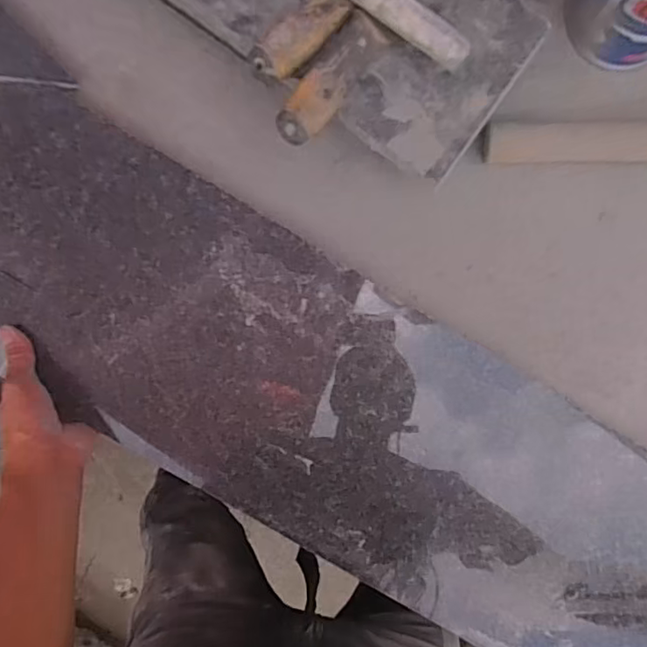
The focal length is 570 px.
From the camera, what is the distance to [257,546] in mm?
787

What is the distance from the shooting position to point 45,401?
0.528m

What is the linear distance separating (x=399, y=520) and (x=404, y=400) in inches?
4.72

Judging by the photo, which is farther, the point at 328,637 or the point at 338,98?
the point at 328,637

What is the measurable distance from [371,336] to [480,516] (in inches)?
8.19

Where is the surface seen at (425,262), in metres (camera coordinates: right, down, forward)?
(0.100, -0.051, 0.568)

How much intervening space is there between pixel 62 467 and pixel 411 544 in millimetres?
331

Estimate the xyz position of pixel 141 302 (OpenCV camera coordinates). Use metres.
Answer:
(-0.170, -0.012, 0.559)

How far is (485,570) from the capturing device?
1.753 feet

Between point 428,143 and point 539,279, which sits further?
point 539,279

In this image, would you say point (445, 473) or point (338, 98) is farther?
point (445, 473)

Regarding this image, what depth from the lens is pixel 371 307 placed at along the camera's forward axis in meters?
0.547

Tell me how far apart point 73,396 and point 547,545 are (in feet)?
1.605

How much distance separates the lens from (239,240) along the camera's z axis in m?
0.556

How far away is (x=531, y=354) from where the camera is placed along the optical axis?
56.5 cm

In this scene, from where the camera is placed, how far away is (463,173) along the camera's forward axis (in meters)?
0.552

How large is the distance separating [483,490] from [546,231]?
9.96 inches

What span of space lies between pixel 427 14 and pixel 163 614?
1.924ft

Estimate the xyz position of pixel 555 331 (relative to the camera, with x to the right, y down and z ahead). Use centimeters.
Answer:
(23.0, 1.4, 56.1)

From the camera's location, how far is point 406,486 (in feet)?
1.770

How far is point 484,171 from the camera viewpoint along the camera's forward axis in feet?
1.811
